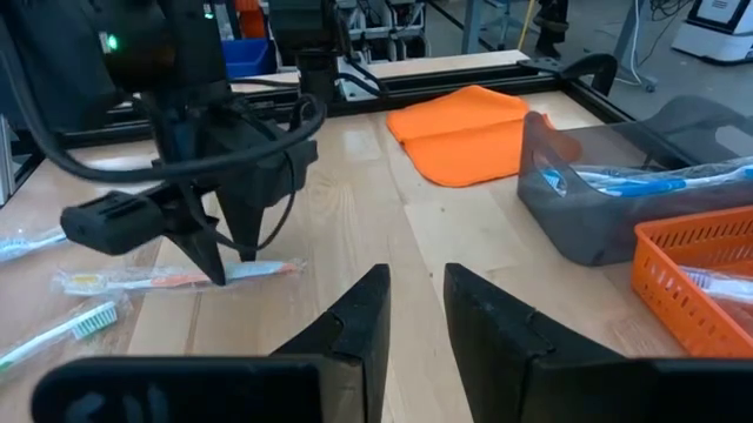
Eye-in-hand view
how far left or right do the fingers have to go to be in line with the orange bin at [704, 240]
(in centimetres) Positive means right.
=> 24.0
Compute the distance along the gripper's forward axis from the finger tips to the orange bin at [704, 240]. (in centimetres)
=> 16.8
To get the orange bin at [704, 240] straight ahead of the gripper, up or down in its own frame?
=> down
